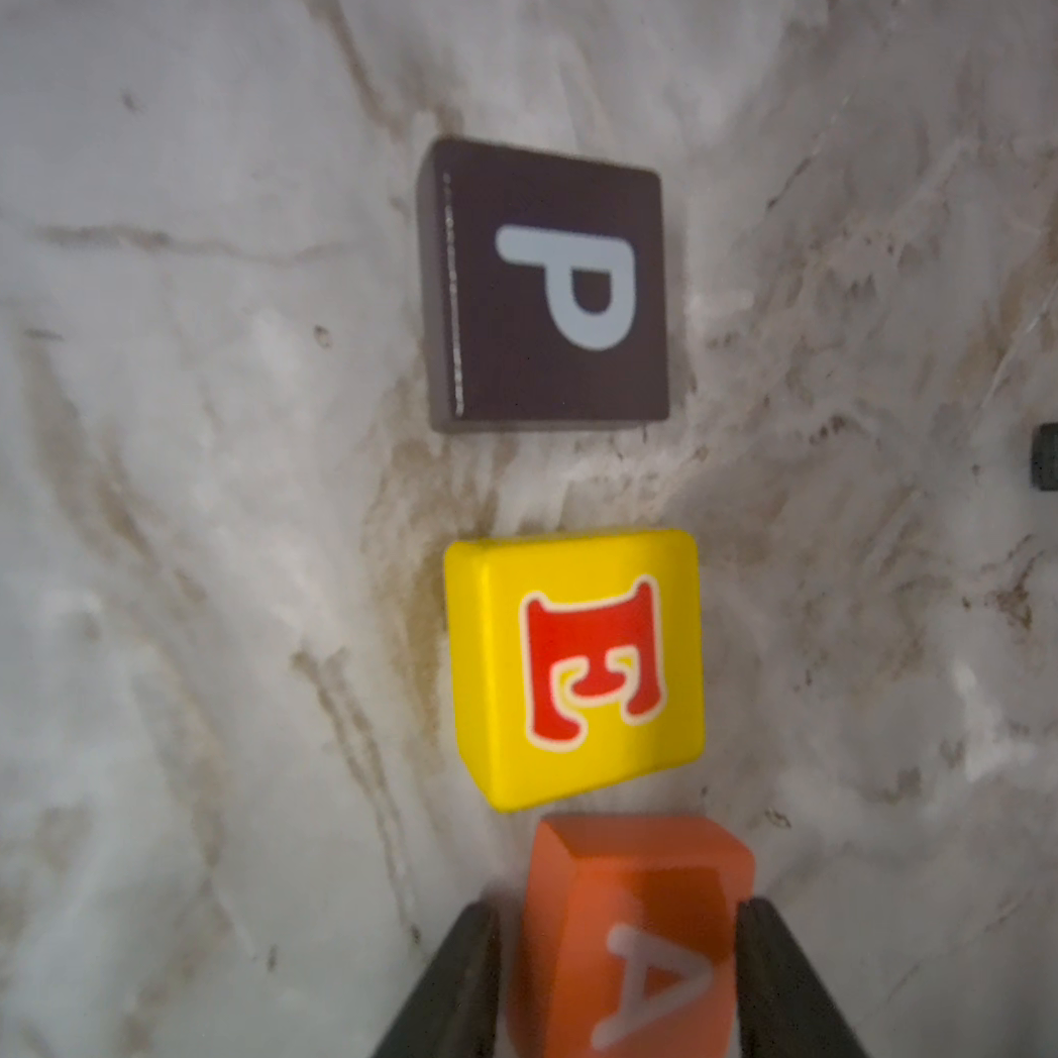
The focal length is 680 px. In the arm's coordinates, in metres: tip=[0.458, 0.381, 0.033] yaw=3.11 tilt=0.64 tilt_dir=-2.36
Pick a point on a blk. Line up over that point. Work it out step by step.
Blk: pixel (629, 983)
Spot straight below the gripper: (623, 940)
Gap right in the picture ≈ -0.002 m
Gap up in the picture ≈ -0.003 m
Picture right, in the arm's axes = (cos(yaw), sin(yaw)) = (cos(3.11), sin(3.11)) = (-1.000, 0.032)
Picture up, in the arm's axes = (-sin(yaw), cos(yaw)) = (-0.032, -1.000)
Move = gap right × picture right + gap up × picture up = -0.002 × (-1.000, 0.032) + (-0.003) × (-0.032, -1.000) = (0.002, 0.003) m
Target = tip + move = (0.458, 0.381) + (0.002, 0.003) = (0.460, 0.384) m
Distance to move = √(0.002² + 0.003²) = 0.004 m
Lined up already (within 0.02 m)? 0.004 < 0.02, so yes
